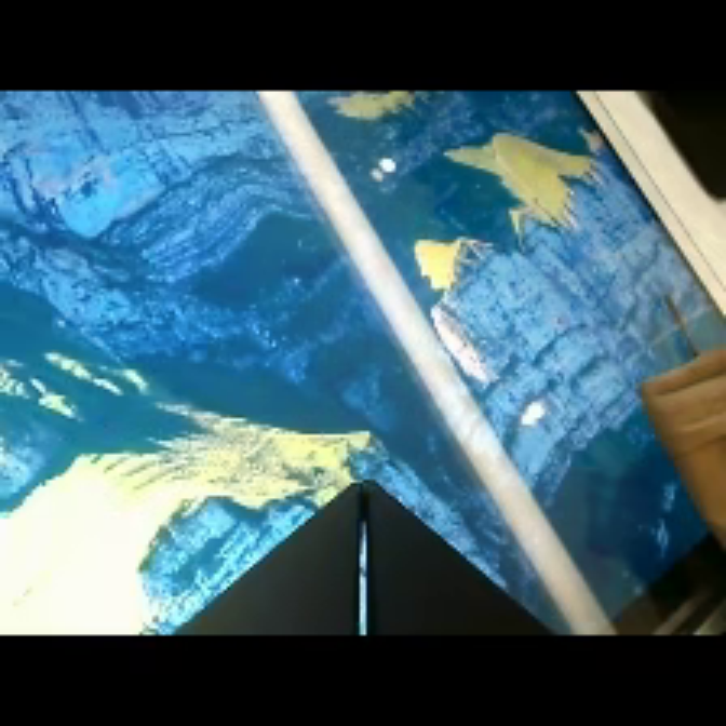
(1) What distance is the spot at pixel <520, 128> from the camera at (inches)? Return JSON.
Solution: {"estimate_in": 39.9}
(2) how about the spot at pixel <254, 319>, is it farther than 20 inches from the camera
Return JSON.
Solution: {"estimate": true}
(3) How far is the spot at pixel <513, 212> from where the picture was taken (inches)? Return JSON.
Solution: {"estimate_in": 36.9}
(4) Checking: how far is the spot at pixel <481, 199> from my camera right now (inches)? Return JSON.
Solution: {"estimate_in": 36.3}
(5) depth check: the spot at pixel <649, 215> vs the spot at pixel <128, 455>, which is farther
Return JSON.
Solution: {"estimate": "spot at pixel <649, 215>"}
